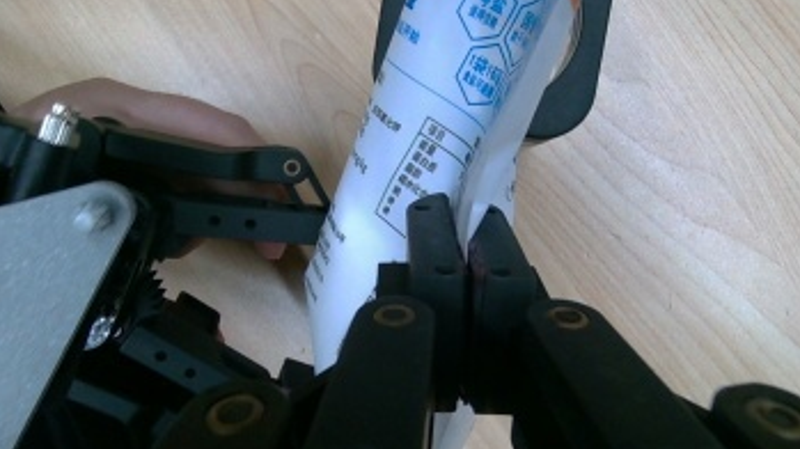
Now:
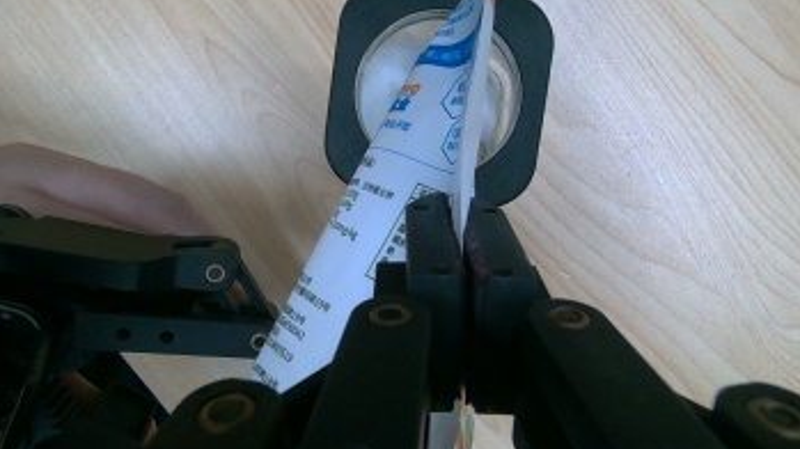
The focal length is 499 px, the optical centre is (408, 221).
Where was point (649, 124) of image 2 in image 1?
[705, 80]
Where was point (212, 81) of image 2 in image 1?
[251, 30]
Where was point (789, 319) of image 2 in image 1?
out of view
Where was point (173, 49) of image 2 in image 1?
out of view
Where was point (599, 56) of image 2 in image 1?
[652, 7]
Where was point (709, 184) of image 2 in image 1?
[768, 144]
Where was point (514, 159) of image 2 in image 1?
[573, 86]
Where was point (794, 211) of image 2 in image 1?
out of view
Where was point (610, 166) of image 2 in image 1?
[662, 123]
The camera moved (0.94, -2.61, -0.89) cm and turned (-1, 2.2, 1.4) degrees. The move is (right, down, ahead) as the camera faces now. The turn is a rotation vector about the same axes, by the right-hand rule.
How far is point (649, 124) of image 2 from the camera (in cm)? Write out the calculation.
In image 1: (705, 80)
Lens distortion: small
Without the rotation = (705, 80) rotated by (1, -2.2, -1.4) degrees = (678, 67)
Parallax in y = 67 - 124 = -57 px
Pixels from centre = 67 - 221 = -154 px
Depth = (focal length * move down - pixels from centre * move ahead) / parallax = (499 * (-2.61) - (-154) * (-0.89)) / (-57) = (-1302.39 - 137.06) / (-57) = -1439.45 / (-57) = 25.3 cm
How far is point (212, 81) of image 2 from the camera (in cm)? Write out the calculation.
In image 1: (251, 30)
Lens distortion: small
Without the rotation = (251, 30) rotated by (1, -2.2, -1.4) degrees = (224, 22)
Parallax in y = 22 - 81 = -59 px
Pixels from centre = 22 - 221 = -199 px
Depth = (focal length * move down - pixels from centre * move ahead) / parallax = (499 * (-2.61) - (-199) * (-0.89)) / (-59) = (-1302.39 - 177.11) / (-59) = -1479.5 / (-59) = 25.1 cm
